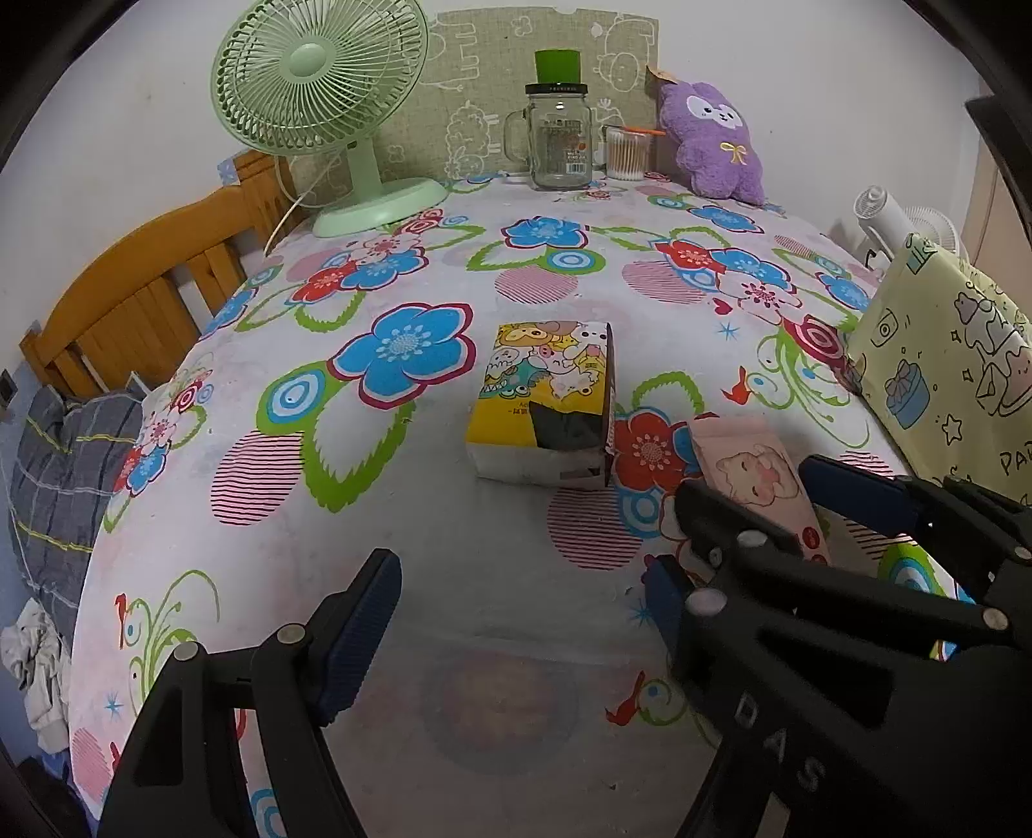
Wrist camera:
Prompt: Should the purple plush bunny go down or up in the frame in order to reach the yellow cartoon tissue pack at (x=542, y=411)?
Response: down

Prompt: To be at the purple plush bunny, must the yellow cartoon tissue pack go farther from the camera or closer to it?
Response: farther

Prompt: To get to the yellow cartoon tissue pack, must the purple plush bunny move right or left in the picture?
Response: left

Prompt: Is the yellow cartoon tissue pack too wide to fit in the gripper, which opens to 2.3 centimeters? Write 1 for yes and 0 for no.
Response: 1

